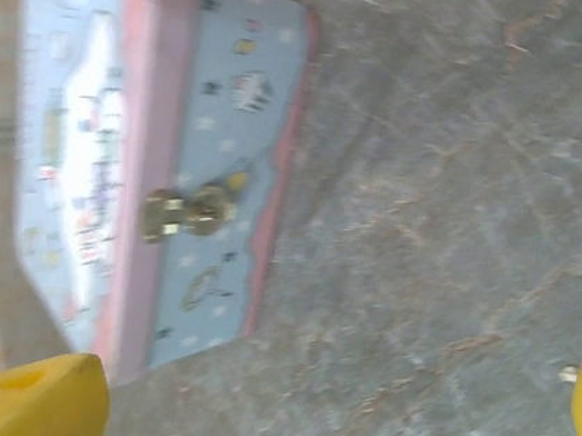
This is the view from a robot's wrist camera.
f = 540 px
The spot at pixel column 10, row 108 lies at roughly 57.7 cm from the camera.
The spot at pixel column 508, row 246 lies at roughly 16.8 cm from the camera.
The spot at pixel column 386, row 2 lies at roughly 19.1 cm from the camera.
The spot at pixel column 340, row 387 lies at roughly 23.8 cm from the camera.
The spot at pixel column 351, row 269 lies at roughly 22.3 cm from the camera.
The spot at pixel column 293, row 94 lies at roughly 22.7 cm from the camera.
